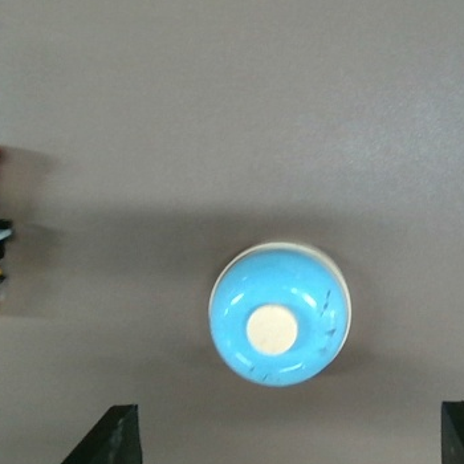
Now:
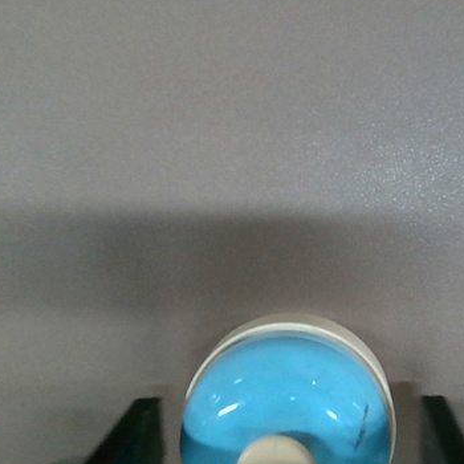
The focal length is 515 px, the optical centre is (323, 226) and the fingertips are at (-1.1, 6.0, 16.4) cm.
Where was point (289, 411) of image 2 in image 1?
[279, 291]
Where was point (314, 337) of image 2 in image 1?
[297, 251]
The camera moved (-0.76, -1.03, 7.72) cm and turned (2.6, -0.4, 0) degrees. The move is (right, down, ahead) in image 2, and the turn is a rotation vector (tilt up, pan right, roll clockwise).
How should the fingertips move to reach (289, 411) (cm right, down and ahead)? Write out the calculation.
In image 1: (279, 291)
Lens distortion: small
Corrected for the turn = (279, 291) rotated by (-2.6, 0.4, 0) degrees = (282, 315)
Disparity in y = 315 - 411 = -96 px
Pixels from centre = 315 - 226 = 89 px
Depth = (focal length * move down - pixels from centre * move ahead) / disparity = (515 * (-1.03) - 89 * 7.72) / (-96) = (-530.45 - 687.08) / (-96) = -1217.53 / (-96) = 12.7 cm
Right of the camera = (x - centre x) * depth / focal length = (289 - 323) * 12.7 / 515 = -0.8 cm
Down from the camera = (y - centre y) * depth / focal length = (411 - 226) * 12.7 / 515 = 4.6 cm
From the fingertips = (right, down, depth) - fingertips = (-0.8, 4.6, 12.7) - (-1.1, 6.0, 16.4) = (0.3, -1.4, -3.7) cm
Between the fingers? maybe
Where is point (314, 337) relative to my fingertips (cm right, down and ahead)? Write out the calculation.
In image 1: (297, 251)
Lens distortion: small
Corrected for the turn = (297, 251) rotated by (-2.6, 0.4, 0) degrees = (301, 274)
Disparity in y = 274 - 337 = -63 px
Pixels from centre = 274 - 226 = 48 px
Depth = (focal length * move down - pixels from centre * move ahead) / disparity = (515 * (-1.03) - 48 * 7.72) / (-63) = (-530.45 - 370.56) / (-63) = -901.01 / (-63) = 14.3 cm
Right of the camera = (x - centre x) * depth / focal length = (314 - 323) * 14.3 / 515 = -0.2 cm
Down from the camera = (y - centre y) * depth / focal length = (337 - 226) * 14.3 / 515 = 3.1 cm
From the fingertips = (right, down, depth) - fingertips = (-0.2, 3.1, 14.3) - (-1.1, 6.0, 16.4) = (0.9, -2.9, -2.1) cm
Between the fingers? no
